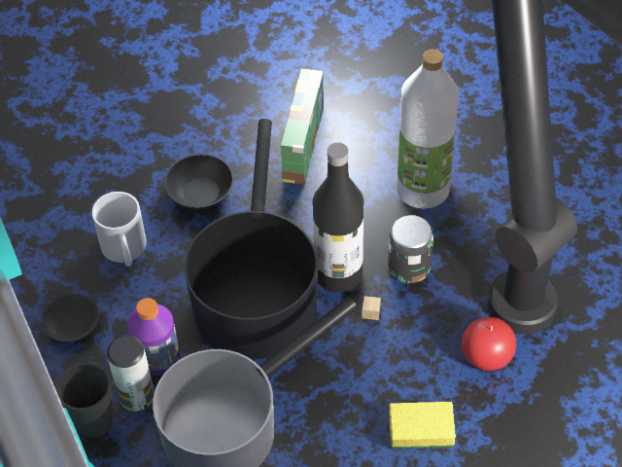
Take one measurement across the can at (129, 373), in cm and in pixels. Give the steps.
True size ≈ 5.3 cm
Edges: (112, 378), (148, 369)
Apparent size = √((148 − 112)² + (378 − 369)²) = 37 px
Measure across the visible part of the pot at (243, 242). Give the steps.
True size ≈ 18.2 cm
Edges: (186, 255), (303, 229)
Apparent size = √((303 − 186)² + (255 − 229)²) = 120 px
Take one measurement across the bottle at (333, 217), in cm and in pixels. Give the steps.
True size ≈ 7.3 cm
Edges: (313, 217), (362, 217)
Apparent size = 362 − 313 = 49 px
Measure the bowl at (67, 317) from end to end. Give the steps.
True size ≈ 8.7 cm
Edges: (42, 317), (98, 317)
Apparent size = 98 − 42 = 56 px
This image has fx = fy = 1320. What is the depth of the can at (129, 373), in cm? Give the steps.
Distance = focal length × true size ÷ apparent size = 1320 × 5.3 ÷ 37 = 189.1 cm
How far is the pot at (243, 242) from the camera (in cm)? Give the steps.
Distance = focal length × true size ÷ apparent size = 1320 × 18.2 ÷ 120 = 200.2 cm
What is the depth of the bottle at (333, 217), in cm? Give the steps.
Distance = focal length × true size ÷ apparent size = 1320 × 7.3 ÷ 49 = 196.7 cm
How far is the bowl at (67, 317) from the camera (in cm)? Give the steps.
Distance = focal length × true size ÷ apparent size = 1320 × 8.7 ÷ 56 = 205.1 cm
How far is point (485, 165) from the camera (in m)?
2.23
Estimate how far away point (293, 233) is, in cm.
203.7
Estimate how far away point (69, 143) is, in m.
2.28
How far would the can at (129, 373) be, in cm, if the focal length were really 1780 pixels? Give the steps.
Distance = focal length × true size ÷ apparent size = 1780 × 5.3 ÷ 37 = 255.0 cm
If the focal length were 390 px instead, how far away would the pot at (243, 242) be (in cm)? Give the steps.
Distance = focal length × true size ÷ apparent size = 390 × 18.2 ÷ 120 = 59.1 cm
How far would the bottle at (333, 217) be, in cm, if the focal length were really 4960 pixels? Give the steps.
Distance = focal length × true size ÷ apparent size = 4960 × 7.3 ÷ 49 = 738.9 cm
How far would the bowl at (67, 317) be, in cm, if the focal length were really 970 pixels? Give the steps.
Distance = focal length × true size ÷ apparent size = 970 × 8.7 ÷ 56 = 150.7 cm
